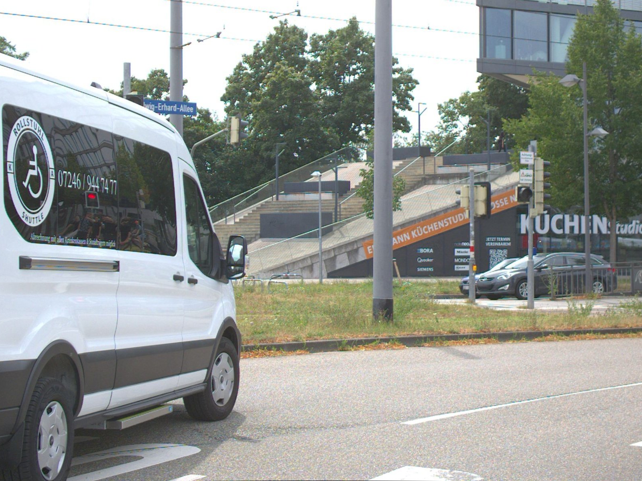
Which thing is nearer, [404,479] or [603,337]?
[404,479]

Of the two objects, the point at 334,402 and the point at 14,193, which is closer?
the point at 14,193

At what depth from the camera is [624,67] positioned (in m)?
54.3

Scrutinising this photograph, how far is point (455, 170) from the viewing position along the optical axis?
71.9m

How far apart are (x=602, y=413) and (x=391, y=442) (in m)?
2.82

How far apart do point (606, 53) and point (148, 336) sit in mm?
44857

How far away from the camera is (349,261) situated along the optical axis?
6316cm

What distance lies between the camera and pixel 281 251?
65045 mm

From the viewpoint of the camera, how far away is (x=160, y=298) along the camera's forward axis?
9313mm

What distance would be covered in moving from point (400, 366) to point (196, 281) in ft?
21.5

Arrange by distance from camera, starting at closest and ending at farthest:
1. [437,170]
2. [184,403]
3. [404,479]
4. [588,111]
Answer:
[404,479]
[184,403]
[588,111]
[437,170]

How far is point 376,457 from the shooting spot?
32.7 feet

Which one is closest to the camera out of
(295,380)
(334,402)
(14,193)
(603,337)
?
(14,193)

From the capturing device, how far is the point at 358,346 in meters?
17.9

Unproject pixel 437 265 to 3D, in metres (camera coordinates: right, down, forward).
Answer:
(5.48, 1.18, 65.04)

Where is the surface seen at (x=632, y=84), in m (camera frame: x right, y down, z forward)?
(11.44, -5.70, 50.62)

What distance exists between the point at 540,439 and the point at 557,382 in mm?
4160

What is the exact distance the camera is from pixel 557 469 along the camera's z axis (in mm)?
9602

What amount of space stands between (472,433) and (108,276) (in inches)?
162

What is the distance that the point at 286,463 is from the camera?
9581 mm

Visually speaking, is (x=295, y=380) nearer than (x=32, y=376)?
No

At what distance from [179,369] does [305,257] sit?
5278cm

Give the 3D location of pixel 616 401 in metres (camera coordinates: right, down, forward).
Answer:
(2.92, 1.58, 13.58)
